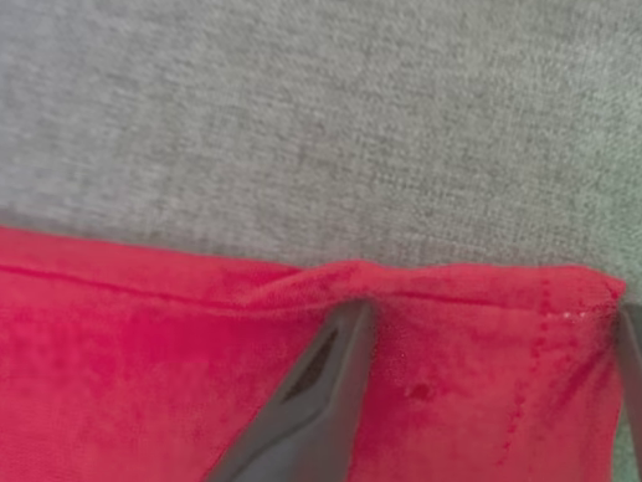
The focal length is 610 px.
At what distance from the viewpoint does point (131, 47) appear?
0.128 meters

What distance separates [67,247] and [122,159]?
0.019m

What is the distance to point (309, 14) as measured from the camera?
0.122 m

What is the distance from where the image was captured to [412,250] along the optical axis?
0.368ft

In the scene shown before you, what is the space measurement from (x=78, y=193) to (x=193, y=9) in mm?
41

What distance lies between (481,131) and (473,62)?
1.4cm

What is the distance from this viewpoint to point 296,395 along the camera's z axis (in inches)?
3.39

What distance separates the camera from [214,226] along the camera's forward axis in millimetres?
121

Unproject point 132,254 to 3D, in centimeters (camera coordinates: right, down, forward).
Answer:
(-3.2, 0.2, 11.9)

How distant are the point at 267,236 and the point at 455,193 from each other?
0.115ft

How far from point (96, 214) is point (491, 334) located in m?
0.076

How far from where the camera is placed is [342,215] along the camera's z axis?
0.116 metres

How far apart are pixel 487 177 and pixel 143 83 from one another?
0.221 ft

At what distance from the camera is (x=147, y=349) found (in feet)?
0.374

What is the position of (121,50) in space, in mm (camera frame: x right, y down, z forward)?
(-37, -36, 128)

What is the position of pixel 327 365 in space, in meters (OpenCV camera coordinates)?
(0.001, 0.018, 0.091)

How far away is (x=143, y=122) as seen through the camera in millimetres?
126

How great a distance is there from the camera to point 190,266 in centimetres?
11.4
